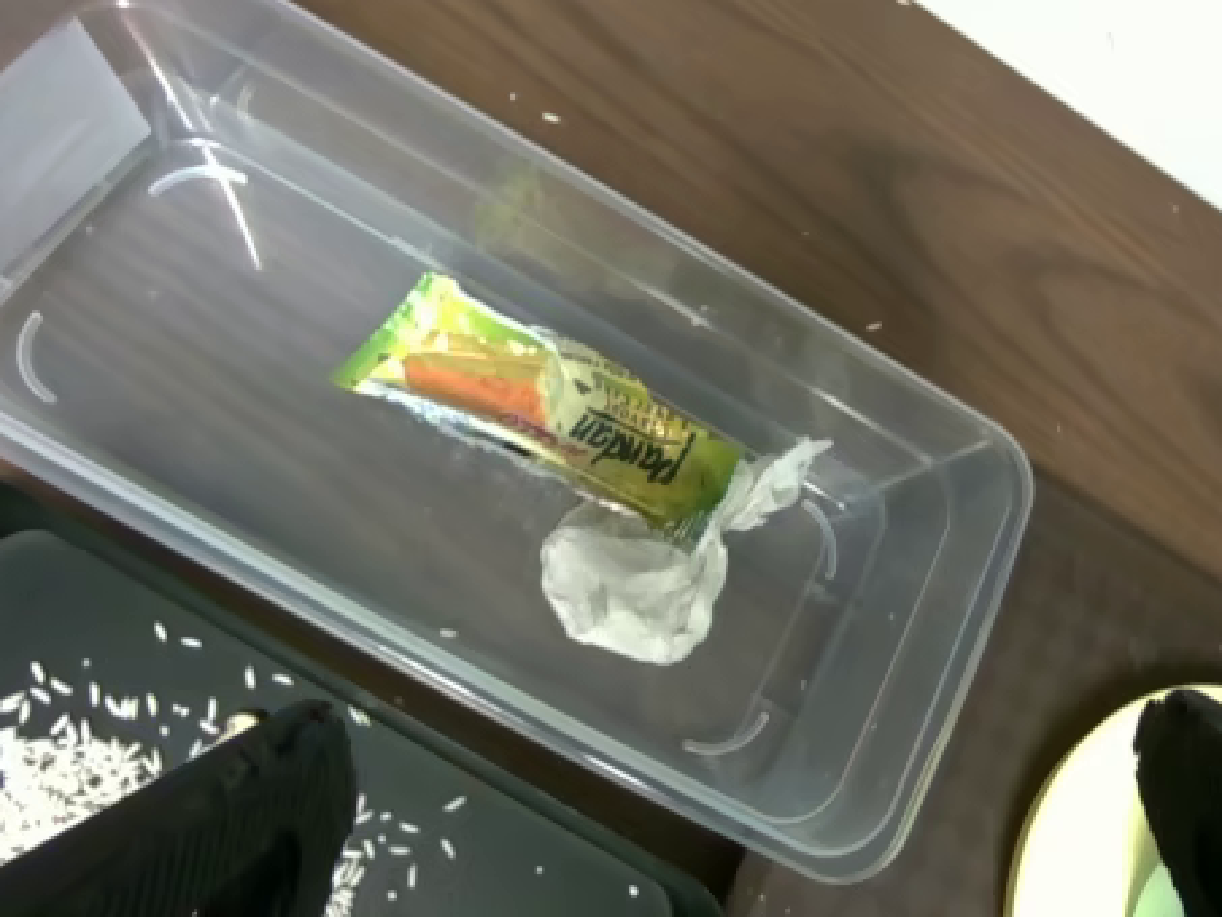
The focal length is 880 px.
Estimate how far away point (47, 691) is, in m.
0.263
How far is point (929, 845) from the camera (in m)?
0.320
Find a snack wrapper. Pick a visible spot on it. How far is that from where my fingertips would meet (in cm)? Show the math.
Where the fingertips would meet: pixel (730, 743), depth ≈ 9.5 cm
Snack wrapper: pixel (532, 392), depth ≈ 30.1 cm
Ahead = object depth − fingertip depth = 30.1 − 9.5 = 20.6 cm
Right of the fingertips ≈ -7.0 cm
Down from the fingertips ≈ -4.8 cm
Total distance = √(ahead² + right² + down²) = √(20.6² + (-7.0)² + (-4.8)²) = 22.3 cm
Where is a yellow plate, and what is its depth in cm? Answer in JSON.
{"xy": [1085, 850], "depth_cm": 32.7}
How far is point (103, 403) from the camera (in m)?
0.289
